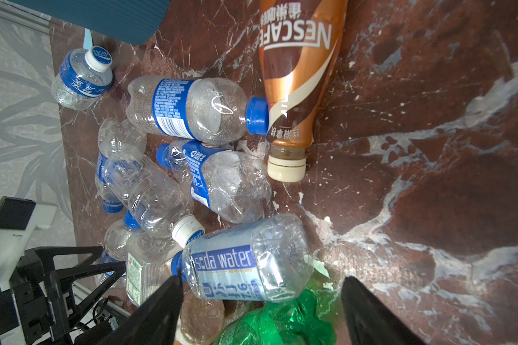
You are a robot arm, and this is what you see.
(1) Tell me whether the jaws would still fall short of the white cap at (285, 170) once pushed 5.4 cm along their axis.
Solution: yes
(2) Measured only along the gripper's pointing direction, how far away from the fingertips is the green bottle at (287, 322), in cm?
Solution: 2.3
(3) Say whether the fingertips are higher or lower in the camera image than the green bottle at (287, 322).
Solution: higher
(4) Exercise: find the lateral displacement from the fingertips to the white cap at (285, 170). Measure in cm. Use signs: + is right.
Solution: 2.2
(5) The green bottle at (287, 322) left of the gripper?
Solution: no
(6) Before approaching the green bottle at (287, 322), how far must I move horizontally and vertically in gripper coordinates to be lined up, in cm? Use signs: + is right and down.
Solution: 2.2, 7.4
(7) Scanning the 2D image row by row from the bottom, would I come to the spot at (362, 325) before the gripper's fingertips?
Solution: yes
